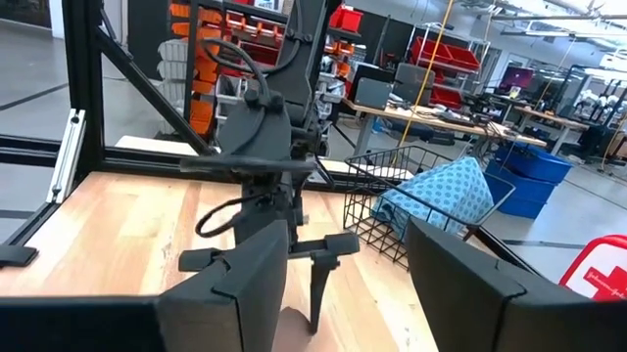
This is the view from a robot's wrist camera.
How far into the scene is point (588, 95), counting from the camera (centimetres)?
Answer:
512.0 cm
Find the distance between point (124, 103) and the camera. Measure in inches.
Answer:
130.8 in
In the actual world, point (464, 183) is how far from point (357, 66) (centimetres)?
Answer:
180.3 cm
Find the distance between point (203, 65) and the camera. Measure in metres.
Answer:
2.468 m
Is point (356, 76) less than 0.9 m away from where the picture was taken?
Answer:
no
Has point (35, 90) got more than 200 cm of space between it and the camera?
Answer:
yes
